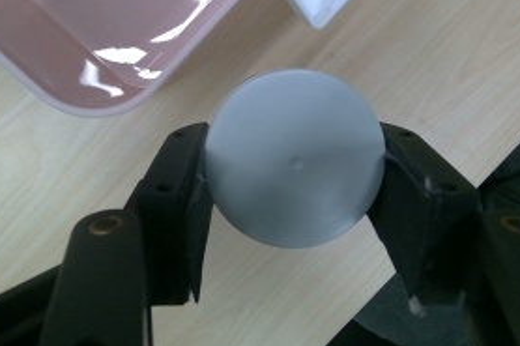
- How broad is the pale round disc at pixel column 296, row 143 in metres?
- approx. 0.038 m
- From the camera, how far is the pale round disc at pixel column 296, row 143 in metres?
- approx. 0.085 m
